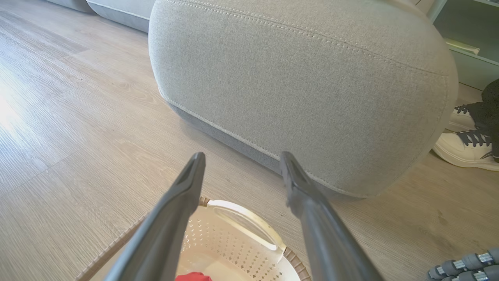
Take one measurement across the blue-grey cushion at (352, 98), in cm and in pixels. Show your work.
True size ≈ 53.1 cm
Edges: (165, 98), (455, 98)
Apparent size = 455 - 165 = 290 px
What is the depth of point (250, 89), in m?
0.317
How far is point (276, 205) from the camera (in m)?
0.431
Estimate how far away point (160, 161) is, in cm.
47.8
